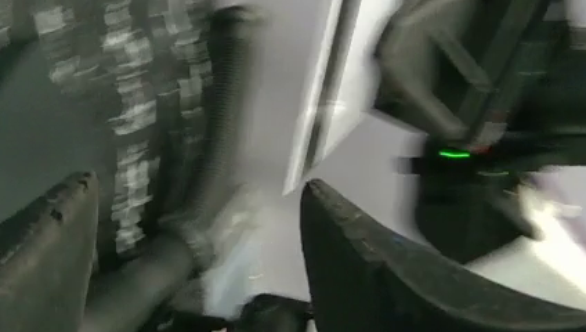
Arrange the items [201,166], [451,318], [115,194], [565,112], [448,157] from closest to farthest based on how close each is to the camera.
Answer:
[451,318], [565,112], [448,157], [115,194], [201,166]

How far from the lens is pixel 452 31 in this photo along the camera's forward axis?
0.226 metres

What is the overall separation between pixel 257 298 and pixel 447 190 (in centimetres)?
25.6

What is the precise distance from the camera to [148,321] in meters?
0.480

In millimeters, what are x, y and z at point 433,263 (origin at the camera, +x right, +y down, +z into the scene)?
(21, 15, 96)

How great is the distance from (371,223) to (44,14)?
32.7 cm

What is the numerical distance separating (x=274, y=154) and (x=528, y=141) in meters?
0.492

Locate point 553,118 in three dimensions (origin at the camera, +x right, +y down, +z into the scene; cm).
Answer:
(12.8, -2.5, 31.8)

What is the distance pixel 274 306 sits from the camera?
53.8 centimetres

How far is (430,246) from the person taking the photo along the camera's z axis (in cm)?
36.5

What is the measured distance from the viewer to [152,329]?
0.521 meters

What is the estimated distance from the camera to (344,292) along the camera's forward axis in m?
0.106

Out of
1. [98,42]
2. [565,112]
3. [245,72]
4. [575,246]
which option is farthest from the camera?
[245,72]

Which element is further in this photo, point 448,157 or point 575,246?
point 575,246

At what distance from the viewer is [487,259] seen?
366mm

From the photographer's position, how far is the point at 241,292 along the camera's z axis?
0.783 meters

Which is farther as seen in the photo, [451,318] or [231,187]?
[231,187]

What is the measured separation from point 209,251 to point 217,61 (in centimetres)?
23.2

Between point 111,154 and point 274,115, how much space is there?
1.134 ft

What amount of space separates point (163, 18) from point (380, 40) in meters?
0.395

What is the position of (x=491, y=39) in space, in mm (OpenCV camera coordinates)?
(77, -50, 245)

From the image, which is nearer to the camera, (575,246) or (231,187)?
(575,246)

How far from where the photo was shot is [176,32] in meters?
0.558
